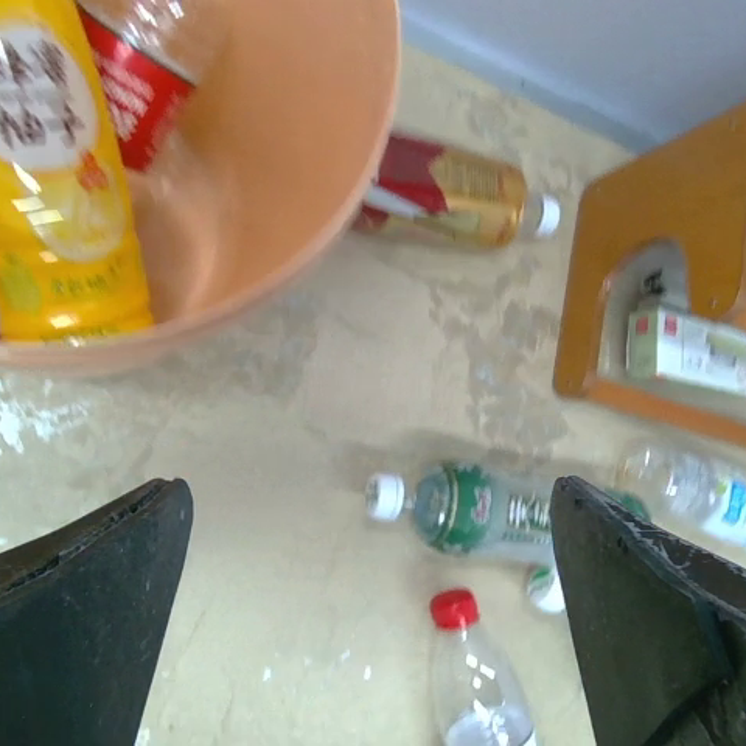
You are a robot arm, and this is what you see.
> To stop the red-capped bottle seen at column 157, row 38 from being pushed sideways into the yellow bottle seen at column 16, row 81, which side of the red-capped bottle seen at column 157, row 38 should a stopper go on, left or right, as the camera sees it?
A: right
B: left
B
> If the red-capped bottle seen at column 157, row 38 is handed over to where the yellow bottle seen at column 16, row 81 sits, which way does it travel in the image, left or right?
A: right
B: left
B
